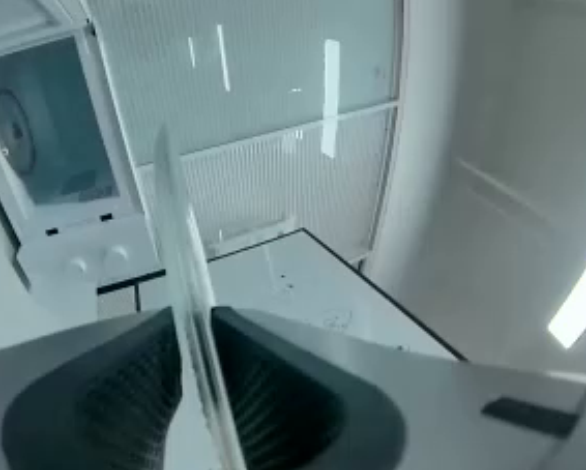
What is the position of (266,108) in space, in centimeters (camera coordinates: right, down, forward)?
(-9.7, -53.8, 127.8)

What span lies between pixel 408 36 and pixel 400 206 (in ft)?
3.630

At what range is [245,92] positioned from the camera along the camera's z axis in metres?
1.182

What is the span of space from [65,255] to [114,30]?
84.1 centimetres

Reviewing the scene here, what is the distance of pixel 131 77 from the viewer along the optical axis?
2.986 ft

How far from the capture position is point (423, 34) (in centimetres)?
150.4

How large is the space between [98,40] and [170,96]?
77.3cm

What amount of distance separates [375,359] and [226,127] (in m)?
1.275

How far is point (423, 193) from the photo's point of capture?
2282mm

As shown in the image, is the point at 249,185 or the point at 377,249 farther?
the point at 377,249

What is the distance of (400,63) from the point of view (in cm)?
151.7

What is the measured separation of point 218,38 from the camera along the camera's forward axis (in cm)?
99.2

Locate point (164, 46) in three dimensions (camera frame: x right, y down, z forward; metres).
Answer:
(-0.430, -0.668, 0.907)

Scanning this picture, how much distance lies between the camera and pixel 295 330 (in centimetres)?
10.0

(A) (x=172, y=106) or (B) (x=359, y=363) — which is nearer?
(B) (x=359, y=363)

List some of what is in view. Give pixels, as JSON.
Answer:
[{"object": "plate", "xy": [191, 297]}, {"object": "microwave", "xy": [44, 131]}]

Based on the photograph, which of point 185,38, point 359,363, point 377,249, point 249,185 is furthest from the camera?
point 377,249

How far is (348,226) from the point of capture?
203.3cm
